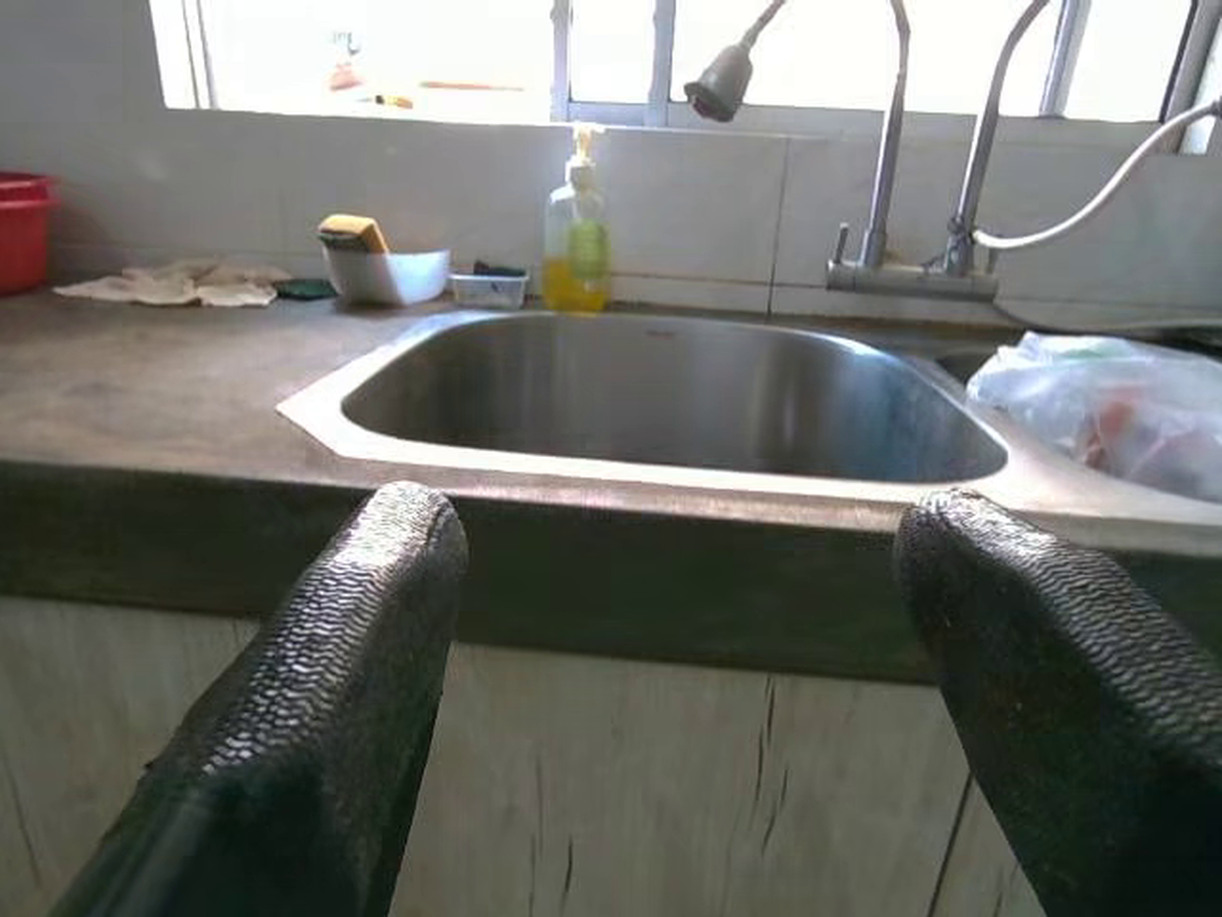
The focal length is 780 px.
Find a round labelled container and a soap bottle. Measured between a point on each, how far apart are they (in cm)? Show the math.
Round labelled container: at (35, 205), depth ≈ 77.6 cm
Soap bottle: at (575, 230), depth ≈ 80.4 cm
Gap across the image ≈ 54.0 cm
Depth gap = 80.4 − 77.6 = 2.8 cm
Total distance = √(gap across the image² + depth gap²) = √(54.0² + 2.8²) = 54.1 cm
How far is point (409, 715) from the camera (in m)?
0.08
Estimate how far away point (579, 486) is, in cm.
37.4
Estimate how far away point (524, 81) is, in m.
0.95
